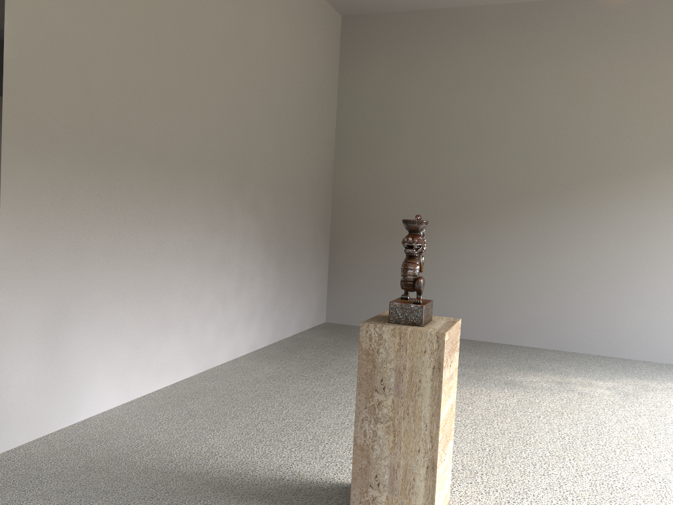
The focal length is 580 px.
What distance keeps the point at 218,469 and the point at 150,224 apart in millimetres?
1434

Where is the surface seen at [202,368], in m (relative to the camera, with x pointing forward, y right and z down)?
(3.78, -0.87, 0.79)

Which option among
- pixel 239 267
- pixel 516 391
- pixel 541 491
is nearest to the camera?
pixel 541 491

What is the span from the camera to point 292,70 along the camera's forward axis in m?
4.74

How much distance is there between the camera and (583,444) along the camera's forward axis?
2.86 metres

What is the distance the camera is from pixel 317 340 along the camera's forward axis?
491cm

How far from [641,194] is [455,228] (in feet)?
5.05

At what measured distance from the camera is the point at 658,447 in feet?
9.44

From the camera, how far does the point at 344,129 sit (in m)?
5.68

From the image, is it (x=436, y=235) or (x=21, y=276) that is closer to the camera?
(x=21, y=276)

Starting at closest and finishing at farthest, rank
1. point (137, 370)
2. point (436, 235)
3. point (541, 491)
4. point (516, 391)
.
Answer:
point (541, 491) < point (137, 370) < point (516, 391) < point (436, 235)

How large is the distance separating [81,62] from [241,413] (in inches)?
74.1

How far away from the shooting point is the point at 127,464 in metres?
2.37

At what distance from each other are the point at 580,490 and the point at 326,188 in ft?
12.3

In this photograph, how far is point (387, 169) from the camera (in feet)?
18.2

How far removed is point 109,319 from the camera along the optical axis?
116 inches

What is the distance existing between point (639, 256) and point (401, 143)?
227 centimetres

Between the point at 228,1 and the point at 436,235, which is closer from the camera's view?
the point at 228,1

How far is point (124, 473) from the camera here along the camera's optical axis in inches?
90.1

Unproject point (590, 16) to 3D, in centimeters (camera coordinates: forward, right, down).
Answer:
(488, 213, -193)

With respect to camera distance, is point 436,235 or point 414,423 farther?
point 436,235

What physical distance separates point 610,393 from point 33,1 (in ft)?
12.7

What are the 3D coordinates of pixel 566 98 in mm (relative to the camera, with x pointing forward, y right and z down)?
(4970, 1959, -1259)
